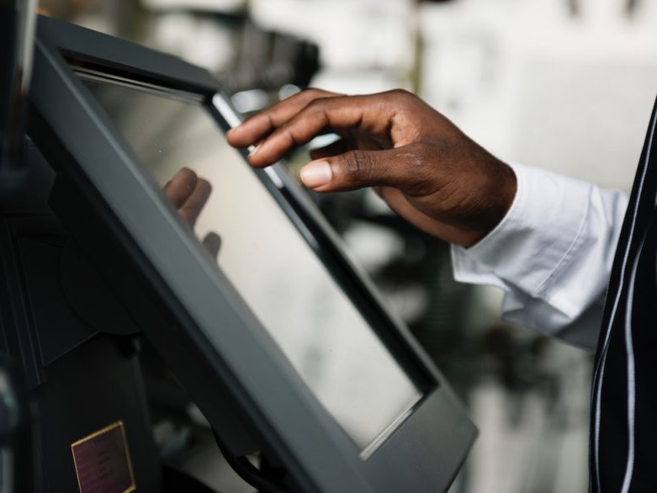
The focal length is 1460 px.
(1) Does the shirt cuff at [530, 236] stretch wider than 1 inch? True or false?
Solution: True.
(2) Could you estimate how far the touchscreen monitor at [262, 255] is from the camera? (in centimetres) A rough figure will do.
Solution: 81
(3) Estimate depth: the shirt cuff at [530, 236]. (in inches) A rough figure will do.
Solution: 40
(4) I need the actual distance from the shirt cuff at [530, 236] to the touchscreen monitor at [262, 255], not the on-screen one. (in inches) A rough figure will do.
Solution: 11
